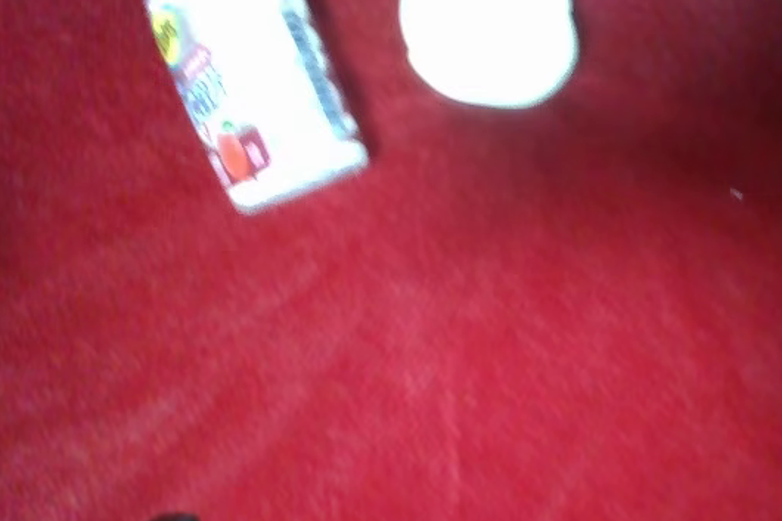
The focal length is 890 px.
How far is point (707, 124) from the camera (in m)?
0.277
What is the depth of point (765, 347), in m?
0.293
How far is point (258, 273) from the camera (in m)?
0.272
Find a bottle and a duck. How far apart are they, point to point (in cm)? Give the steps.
Bottle: pixel (260, 95), depth: about 23.2 cm
Duck: pixel (489, 45), depth: about 23.8 cm
Gap across the image: about 6.1 cm
Depth gap = 23.8 - 23.2 = 0.6 cm
Distance = sqrt(gap across the image^2 + depth gap^2) = sqrt(6.1^2 + 0.6^2) = 6.1 cm
